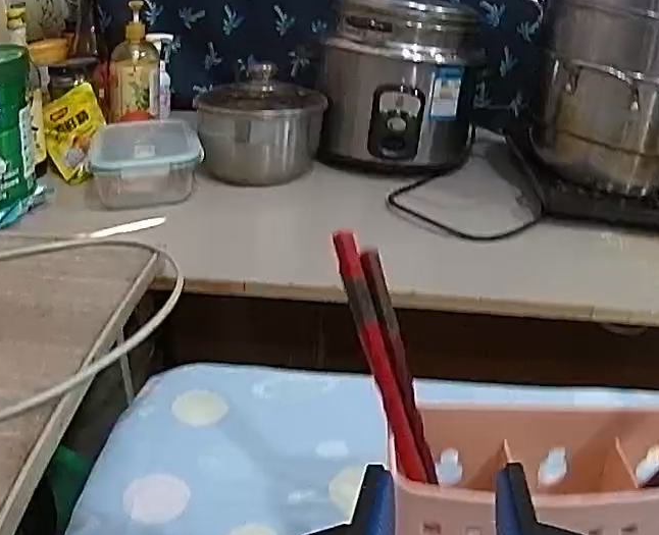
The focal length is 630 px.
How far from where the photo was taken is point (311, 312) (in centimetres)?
73.6

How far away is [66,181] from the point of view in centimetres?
84.8

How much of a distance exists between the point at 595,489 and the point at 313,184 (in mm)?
621

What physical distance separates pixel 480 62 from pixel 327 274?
446 millimetres

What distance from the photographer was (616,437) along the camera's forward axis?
30.1cm

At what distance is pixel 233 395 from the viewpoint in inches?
20.45

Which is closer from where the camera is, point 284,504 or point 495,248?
point 284,504

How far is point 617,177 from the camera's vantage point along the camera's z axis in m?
0.78

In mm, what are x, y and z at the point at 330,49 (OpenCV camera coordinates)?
(-7, -312, 863)

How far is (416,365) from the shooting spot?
2.555ft

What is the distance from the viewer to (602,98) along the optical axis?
732mm

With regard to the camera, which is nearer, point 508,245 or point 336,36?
point 508,245

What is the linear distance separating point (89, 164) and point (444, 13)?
50.7 cm

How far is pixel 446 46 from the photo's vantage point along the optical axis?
0.83 metres

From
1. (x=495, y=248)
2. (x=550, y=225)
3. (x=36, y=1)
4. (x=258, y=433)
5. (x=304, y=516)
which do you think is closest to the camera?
(x=304, y=516)

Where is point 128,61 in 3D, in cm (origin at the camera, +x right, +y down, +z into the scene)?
(-33.0, -32.7, 93.2)

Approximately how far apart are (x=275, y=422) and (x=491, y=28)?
2.785 feet
